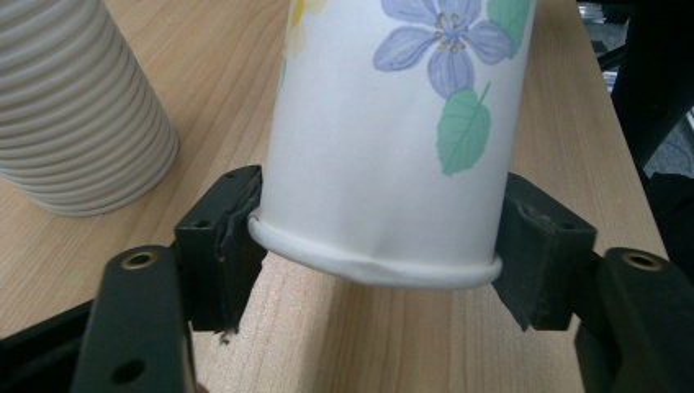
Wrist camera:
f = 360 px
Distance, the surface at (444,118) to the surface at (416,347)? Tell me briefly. The Euclidean distance from the surface at (444,118) to the surface at (416,347) measures 10 cm.
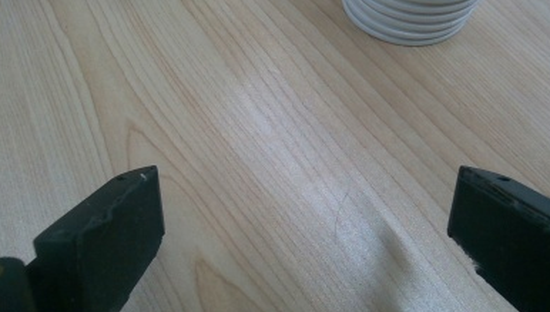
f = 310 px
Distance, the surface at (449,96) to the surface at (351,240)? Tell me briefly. The Euclidean distance from the surface at (449,96) to the surface at (351,240) measures 9 cm.
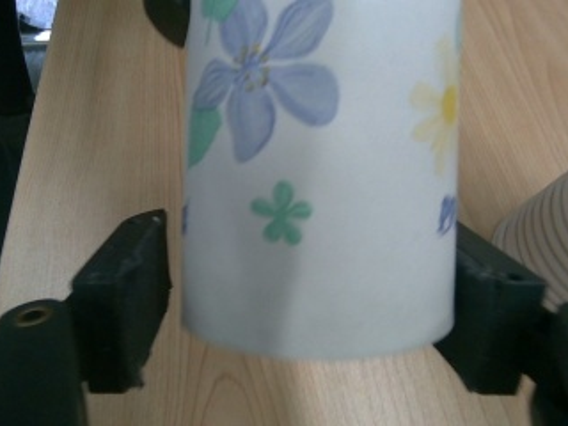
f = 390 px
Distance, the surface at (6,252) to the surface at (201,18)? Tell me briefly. The Euclidean distance from the surface at (6,252) to the surface at (201,18) measures 16 cm.
